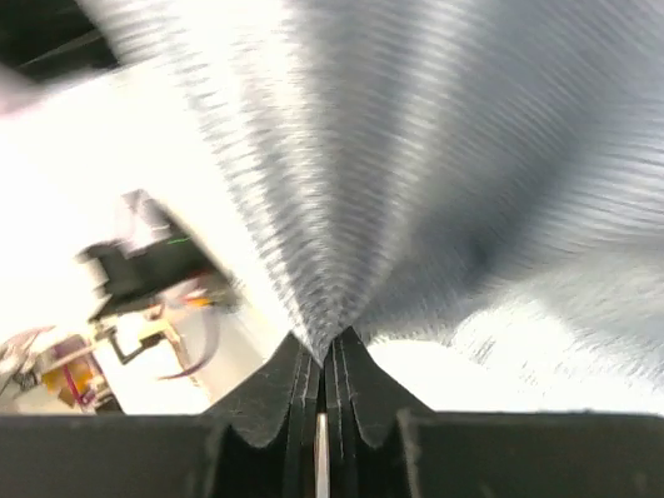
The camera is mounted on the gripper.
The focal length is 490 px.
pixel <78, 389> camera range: 304 centimeters
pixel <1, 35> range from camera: 18 centimeters
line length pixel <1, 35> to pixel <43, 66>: 2 centimeters
